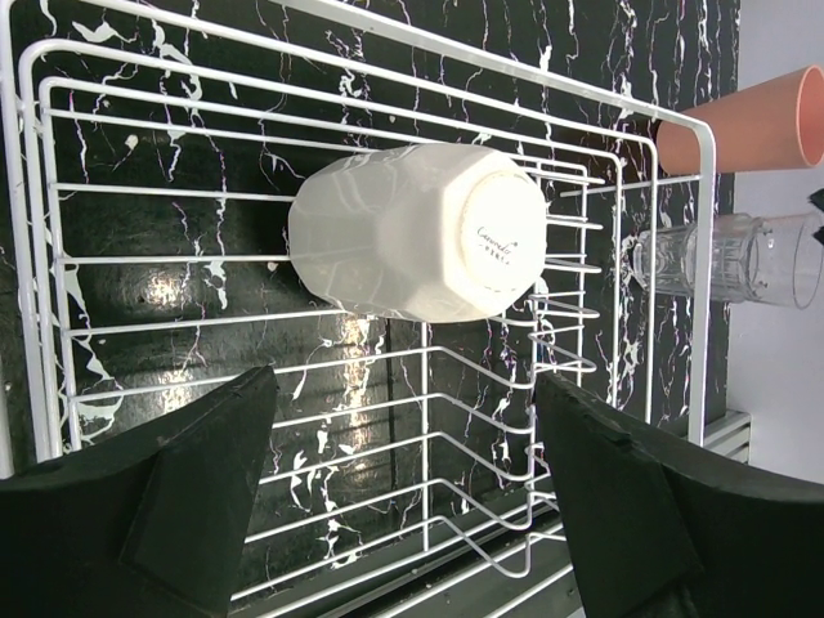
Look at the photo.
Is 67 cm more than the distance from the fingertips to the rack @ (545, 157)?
yep
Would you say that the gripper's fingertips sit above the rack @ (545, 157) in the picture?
nope
